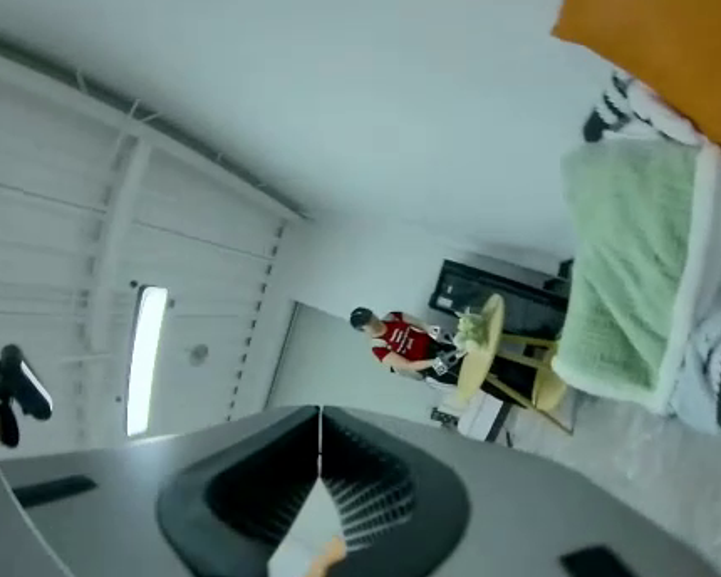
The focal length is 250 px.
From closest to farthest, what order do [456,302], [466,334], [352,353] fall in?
[466,334] → [456,302] → [352,353]

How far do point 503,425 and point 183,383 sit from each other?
271.5cm

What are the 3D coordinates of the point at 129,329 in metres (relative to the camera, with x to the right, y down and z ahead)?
(-1.533, 0.292, 1.242)

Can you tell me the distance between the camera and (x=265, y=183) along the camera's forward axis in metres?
1.921

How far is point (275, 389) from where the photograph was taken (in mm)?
2672

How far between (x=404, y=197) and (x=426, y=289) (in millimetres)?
855

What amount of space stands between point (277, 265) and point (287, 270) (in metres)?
0.132

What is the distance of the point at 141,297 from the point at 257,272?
4.373 ft

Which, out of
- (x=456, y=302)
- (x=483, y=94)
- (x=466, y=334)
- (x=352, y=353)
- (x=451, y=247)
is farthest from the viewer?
(x=352, y=353)

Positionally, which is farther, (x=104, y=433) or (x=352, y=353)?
(x=352, y=353)

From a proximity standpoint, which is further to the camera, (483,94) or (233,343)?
(233,343)

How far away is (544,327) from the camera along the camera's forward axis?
1.431 meters

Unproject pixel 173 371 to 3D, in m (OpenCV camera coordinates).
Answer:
(-1.520, 0.708, 1.656)

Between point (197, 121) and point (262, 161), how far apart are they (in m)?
0.507

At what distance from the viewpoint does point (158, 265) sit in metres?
1.354

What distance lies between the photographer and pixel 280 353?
265.6 cm

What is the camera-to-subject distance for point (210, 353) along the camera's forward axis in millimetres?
2013

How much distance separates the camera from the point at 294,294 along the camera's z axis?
2522 millimetres

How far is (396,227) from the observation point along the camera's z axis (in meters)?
2.194

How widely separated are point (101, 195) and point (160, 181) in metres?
0.389

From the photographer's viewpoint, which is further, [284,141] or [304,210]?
[304,210]

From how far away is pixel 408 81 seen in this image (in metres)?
0.621

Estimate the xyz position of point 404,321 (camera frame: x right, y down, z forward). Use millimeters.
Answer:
(322, 235, 1802)
